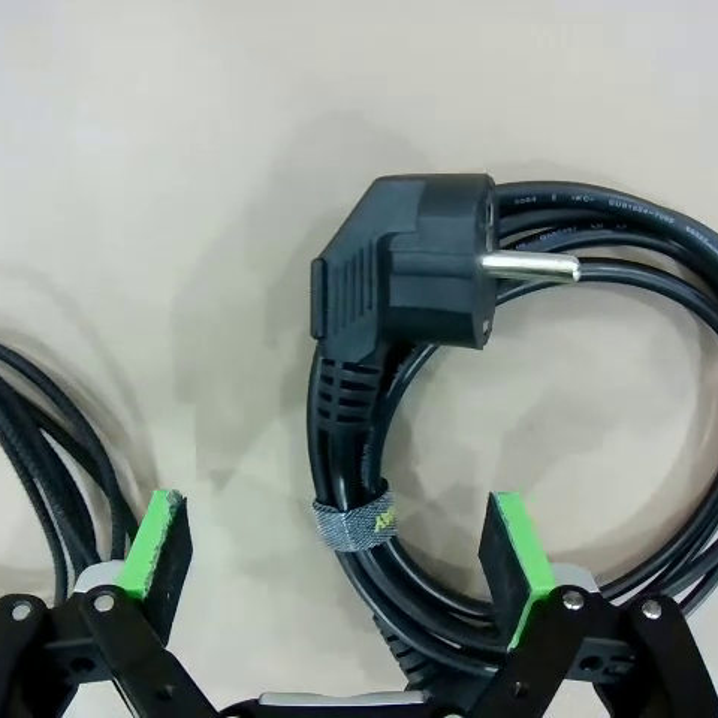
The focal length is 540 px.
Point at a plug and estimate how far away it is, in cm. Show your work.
Pixel: (410, 269)
Opposite edges: (441, 175), (446, 344)
Apparent size = sqrt((446 - 441)^2 + (344 - 175)^2) = 169 px
Actual size ≈ 3.4 cm
Depth = focal length * actual size / apparent size = 540 * 3.4 / 169 = 10.9 cm
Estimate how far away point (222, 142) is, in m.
0.128
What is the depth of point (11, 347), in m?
0.152
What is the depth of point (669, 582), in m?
0.142
